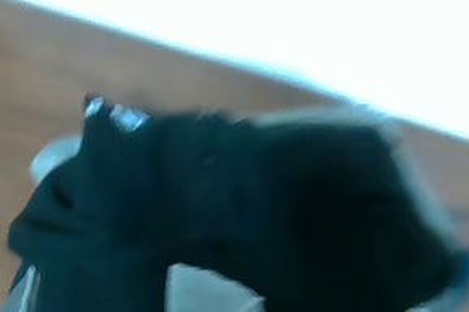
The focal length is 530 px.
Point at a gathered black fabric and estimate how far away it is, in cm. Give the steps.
Pixel: (271, 205)
Endpoints: (17, 250), (444, 287)
Size in the image = sqrt((444 - 17)**2 + (287 - 250)**2) = 429 px
Physical size ~ 24.2 cm
Depth = focal length * physical size / size in the image = 530 * 24.2 / 429 = 29.9 cm
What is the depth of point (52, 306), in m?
0.280
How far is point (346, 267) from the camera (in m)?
0.278
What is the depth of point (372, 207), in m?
0.294
